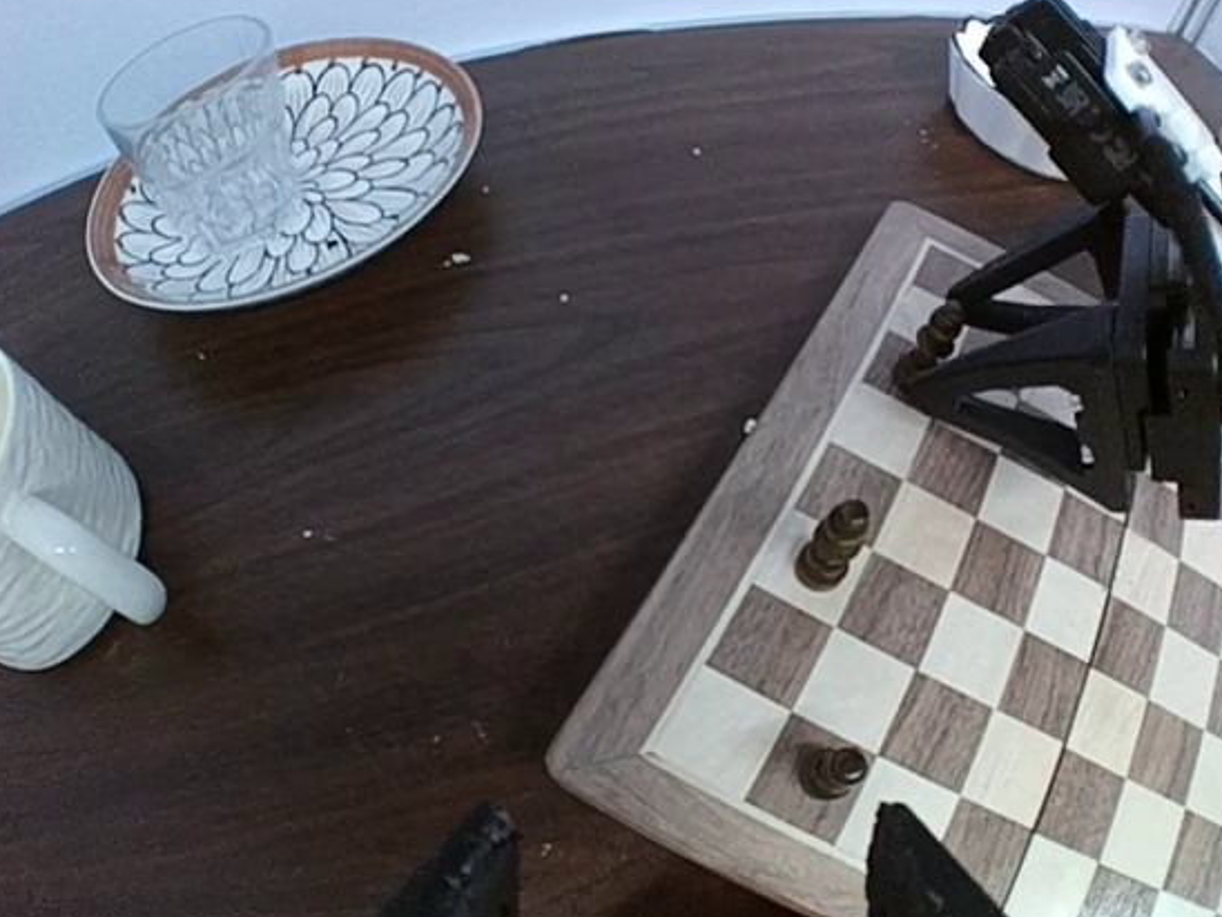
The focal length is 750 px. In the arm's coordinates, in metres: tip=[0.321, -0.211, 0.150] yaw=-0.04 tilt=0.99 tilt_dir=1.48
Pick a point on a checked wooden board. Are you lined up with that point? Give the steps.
Checked wooden board: at (1100, 697)
Where the gripper would land, going straight down: (656, 858)
Gap right in the image ≈ 0.148 m
Gap up in the image ≈ 0.043 m
Image right, in the arm's axes = (cos(yaw), sin(yaw)) = (cos(-0.04), sin(-0.04)) = (0.999, -0.040)
Image up, in the arm's axes = (-sin(yaw), cos(yaw)) = (0.040, 0.999)
Move = gap right × image right + gap up × image up = 0.148 × (0.999, -0.040) + 0.043 × (0.040, 0.999) = (0.150, 0.037) m
New position = tip + move = (0.321, -0.211) + (0.150, 0.037) = (0.471, -0.174) m
Length of the move = √(0.150² + 0.037²) = 0.154 m
Lined up (within 0.02 m)? 0.154 ≥ 0.02, so no
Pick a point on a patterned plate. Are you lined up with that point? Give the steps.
Patterned plate: at (386, 117)
Where the gripper would land, going straight down: (656, 858)
Gap right in the image ≈ -0.158 m
Gap up in the image ≈ 0.334 m
Image right, in the arm's axes = (cos(yaw), sin(yaw)) = (cos(-0.04), sin(-0.04)) = (0.999, -0.040)
Image up, in the arm's axes = (-sin(yaw), cos(yaw)) = (0.040, 0.999)
Move = gap right × image right + gap up × image up = -0.158 × (0.999, -0.040) + 0.334 × (0.040, 0.999) = (-0.144, 0.340) m
New position = tip + move = (0.321, -0.211) + (-0.144, 0.340) = (0.177, 0.129) m
Length of the move = √((-0.144)² + 0.340²) = 0.369 m
Lined up (within 0.02 m)? 0.369 ≥ 0.02, so no
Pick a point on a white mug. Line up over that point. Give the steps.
White mug: at (45, 496)
Where the gripper would land, going straight down: (656, 858)
Gap right in the image ≈ -0.204 m
Gap up in the image ≈ 0.077 m
Image right, in the arm's axes = (cos(yaw), sin(yaw)) = (cos(-0.04), sin(-0.04)) = (0.999, -0.040)
Image up, in the arm's axes = (-sin(yaw), cos(yaw)) = (0.040, 0.999)
Move = gap right × image right + gap up × image up = -0.204 × (0.999, -0.040) + 0.077 × (0.040, 0.999) = (-0.201, 0.085) m
New position = tip + move = (0.321, -0.211) + (-0.201, 0.085) = (0.120, -0.126) m
Length of the move = √((-0.201)² + 0.085²) = 0.218 m
Already lined up (within 0.02 m)? 0.218 ≥ 0.02, so no
